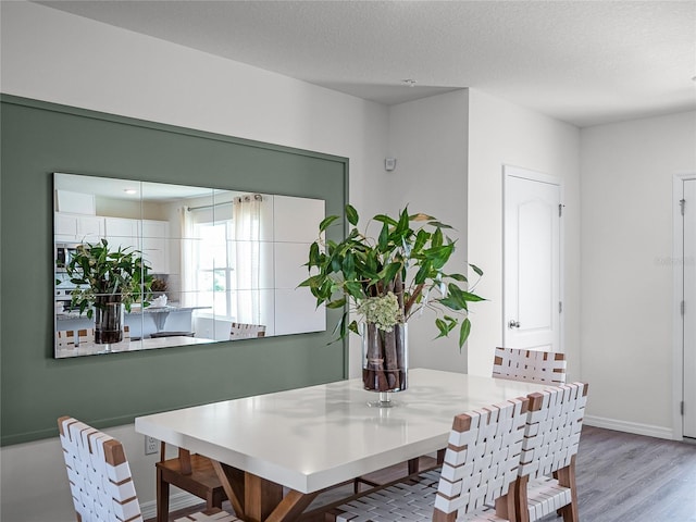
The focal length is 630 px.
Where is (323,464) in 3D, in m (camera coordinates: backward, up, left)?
(-1.74, -0.57, 0.07)

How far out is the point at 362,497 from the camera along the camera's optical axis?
2271mm

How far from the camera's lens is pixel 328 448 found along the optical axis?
6.21ft

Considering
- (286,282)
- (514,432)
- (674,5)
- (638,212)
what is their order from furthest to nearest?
(638,212)
(286,282)
(674,5)
(514,432)

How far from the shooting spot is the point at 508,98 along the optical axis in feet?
14.7

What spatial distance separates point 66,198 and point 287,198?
4.64 feet

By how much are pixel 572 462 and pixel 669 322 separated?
288 centimetres

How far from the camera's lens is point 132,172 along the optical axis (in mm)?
3219

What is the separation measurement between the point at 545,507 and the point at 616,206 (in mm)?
3543

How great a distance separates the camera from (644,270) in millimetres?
5004

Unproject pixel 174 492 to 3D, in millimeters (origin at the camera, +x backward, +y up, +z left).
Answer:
(-3408, -1259, 945)

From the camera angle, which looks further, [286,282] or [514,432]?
[286,282]

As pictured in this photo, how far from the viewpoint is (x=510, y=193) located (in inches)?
180

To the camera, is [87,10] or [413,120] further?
[413,120]

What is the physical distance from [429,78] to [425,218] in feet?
5.97

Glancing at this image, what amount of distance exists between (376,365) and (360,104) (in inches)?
102

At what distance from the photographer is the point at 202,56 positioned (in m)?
3.51

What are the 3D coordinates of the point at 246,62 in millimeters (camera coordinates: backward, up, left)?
(-3701, 1174, 602)

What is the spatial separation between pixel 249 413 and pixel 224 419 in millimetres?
117

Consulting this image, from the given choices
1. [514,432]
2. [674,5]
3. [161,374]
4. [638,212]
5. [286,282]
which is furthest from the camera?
[638,212]

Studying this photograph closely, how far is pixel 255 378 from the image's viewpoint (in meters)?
3.81

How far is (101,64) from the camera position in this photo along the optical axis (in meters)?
3.09
